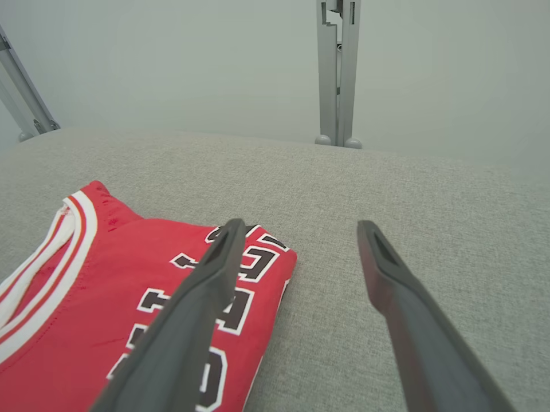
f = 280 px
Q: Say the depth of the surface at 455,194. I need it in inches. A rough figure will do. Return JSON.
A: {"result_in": 10}
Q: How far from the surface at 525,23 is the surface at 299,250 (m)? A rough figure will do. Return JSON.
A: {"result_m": 0.54}
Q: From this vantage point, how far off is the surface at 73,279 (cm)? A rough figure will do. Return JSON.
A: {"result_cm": 19}
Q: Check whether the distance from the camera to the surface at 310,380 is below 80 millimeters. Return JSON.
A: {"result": false}
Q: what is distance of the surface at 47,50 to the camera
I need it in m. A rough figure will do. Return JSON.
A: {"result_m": 0.82}
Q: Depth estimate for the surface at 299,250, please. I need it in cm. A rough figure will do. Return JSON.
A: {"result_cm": 22}
